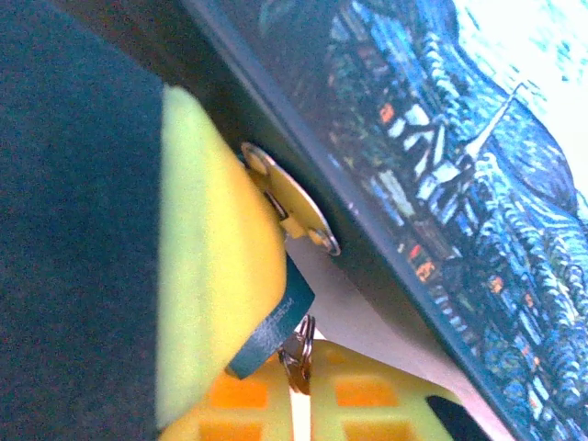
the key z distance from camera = 80 millimeters
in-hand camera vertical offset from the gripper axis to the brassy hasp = Up 50 millimeters
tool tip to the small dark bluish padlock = 31 millimeters
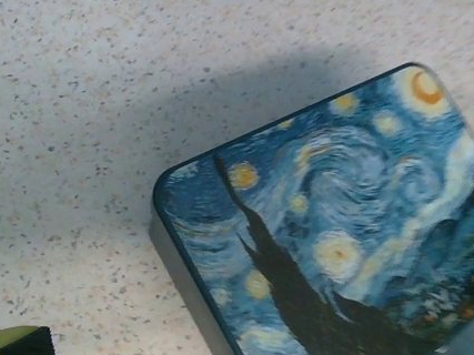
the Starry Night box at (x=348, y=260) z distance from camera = 193 millimeters
